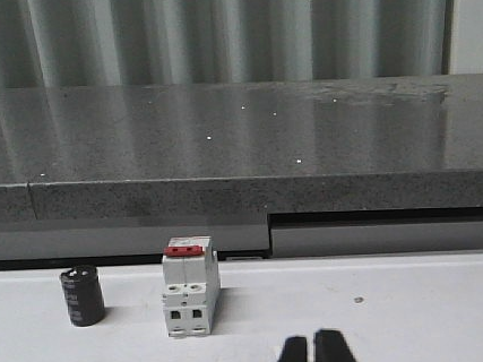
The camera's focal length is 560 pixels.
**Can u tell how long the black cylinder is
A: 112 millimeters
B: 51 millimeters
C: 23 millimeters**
B

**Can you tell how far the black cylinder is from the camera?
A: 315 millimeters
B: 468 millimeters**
B

